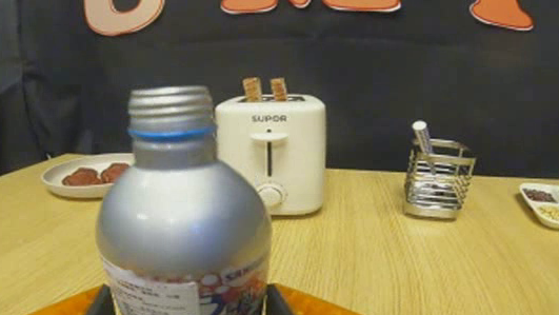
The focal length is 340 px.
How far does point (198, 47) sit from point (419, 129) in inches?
22.02

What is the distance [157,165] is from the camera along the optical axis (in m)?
0.11

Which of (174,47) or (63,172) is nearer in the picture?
(63,172)

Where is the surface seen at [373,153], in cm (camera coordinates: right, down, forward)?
(20.5, -1.2, 73.0)

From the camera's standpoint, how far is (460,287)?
0.27m

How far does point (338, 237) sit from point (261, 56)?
1.626 feet

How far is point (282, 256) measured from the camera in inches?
13.44

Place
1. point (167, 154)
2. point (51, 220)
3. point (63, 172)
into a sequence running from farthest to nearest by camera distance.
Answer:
point (63, 172) → point (51, 220) → point (167, 154)

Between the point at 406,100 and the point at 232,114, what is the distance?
426 mm

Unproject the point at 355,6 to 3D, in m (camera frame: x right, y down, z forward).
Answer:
(0.175, -0.347, 0.638)

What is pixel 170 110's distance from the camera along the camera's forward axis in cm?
10.2

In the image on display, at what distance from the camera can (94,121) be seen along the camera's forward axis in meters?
0.90

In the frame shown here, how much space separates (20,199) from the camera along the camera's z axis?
1.526ft

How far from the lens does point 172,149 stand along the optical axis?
10.5 cm

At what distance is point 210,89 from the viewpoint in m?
0.77

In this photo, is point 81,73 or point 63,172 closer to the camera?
point 63,172

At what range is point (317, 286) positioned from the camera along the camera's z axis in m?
0.29

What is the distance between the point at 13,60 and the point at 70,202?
0.67 meters

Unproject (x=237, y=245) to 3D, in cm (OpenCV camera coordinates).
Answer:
(-1.3, 3.3, 10.8)

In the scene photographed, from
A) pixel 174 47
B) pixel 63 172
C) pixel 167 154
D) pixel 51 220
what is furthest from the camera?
pixel 174 47

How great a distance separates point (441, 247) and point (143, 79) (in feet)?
2.55

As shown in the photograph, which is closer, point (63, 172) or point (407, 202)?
point (407, 202)

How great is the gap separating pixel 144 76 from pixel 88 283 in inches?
26.95
